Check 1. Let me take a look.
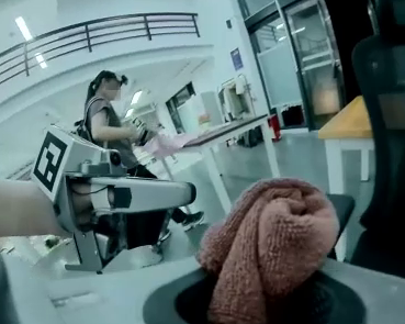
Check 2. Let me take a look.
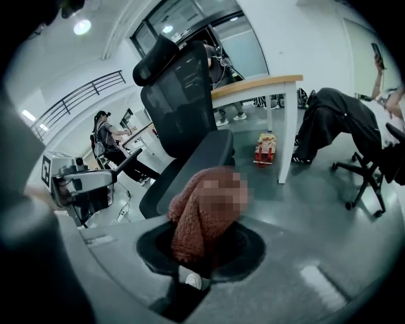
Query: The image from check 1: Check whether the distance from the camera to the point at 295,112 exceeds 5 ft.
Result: Yes
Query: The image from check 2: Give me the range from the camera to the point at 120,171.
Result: 1.4 ft
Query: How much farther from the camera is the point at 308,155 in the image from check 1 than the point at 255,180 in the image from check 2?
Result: 3.6 ft
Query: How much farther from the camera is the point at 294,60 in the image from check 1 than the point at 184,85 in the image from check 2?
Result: 7.0 ft
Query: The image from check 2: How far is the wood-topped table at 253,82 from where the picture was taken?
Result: 0.9 ft
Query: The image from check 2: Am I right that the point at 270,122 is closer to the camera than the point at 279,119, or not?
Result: Yes
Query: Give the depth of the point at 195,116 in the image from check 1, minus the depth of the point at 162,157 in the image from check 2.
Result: 8.8 ft
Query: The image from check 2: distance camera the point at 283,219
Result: 1.6 ft
